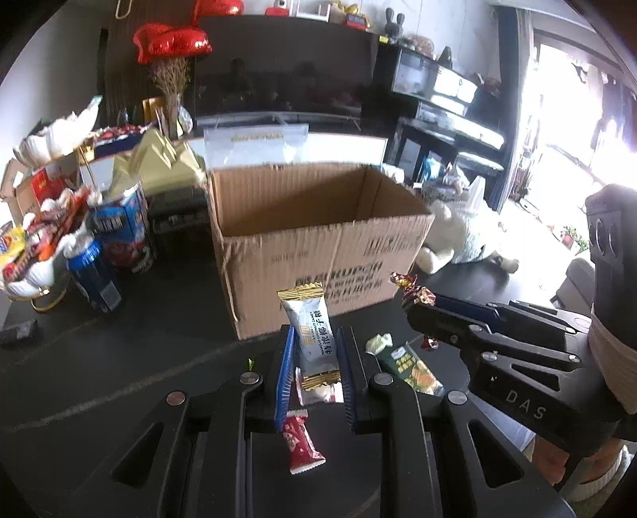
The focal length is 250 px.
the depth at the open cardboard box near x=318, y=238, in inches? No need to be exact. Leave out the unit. 8
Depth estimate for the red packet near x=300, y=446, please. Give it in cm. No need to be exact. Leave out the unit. 18
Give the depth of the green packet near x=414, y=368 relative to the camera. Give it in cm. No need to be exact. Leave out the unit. 26
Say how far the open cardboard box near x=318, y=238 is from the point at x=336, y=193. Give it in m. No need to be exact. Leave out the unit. 0.18
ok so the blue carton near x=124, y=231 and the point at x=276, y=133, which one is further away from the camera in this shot point at x=276, y=133
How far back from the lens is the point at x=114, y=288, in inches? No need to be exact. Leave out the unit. 10
